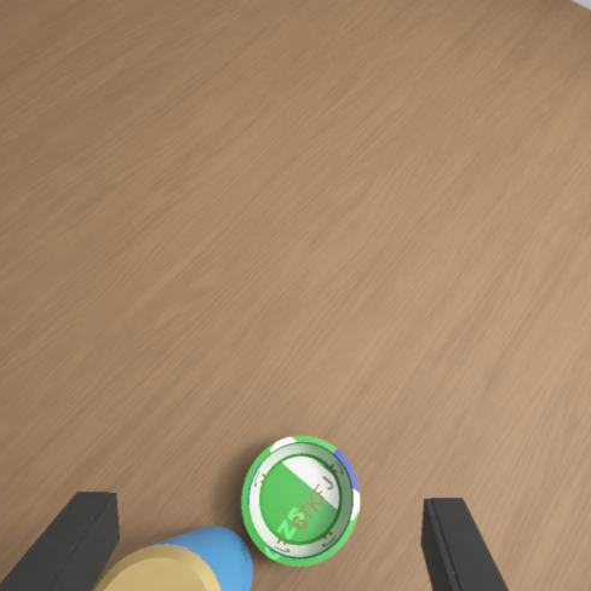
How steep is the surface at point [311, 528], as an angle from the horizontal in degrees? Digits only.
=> 0
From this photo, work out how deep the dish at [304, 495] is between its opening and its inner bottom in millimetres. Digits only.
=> 24
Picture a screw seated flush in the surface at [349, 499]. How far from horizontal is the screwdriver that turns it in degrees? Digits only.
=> 17
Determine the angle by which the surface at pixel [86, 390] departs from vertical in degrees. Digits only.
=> 90
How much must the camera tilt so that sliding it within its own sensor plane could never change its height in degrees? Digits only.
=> 22
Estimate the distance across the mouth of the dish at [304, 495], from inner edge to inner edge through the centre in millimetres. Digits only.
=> 64
